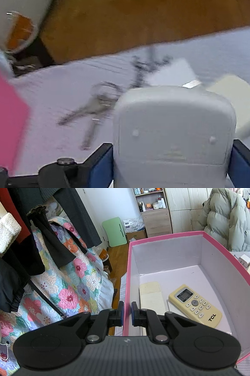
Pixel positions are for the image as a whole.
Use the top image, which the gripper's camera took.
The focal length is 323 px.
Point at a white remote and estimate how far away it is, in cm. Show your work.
Pixel: (174, 148)
Endpoints: (114, 163), (228, 163)
Span in pixels = 228 - 114 = 114 px
Actual span ≈ 4.4 cm
Depth = focal length · actual span / span in pixels = 323 · 4.4 / 114 = 12.5 cm
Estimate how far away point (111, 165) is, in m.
0.123
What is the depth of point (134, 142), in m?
0.119
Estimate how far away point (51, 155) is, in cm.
29.3
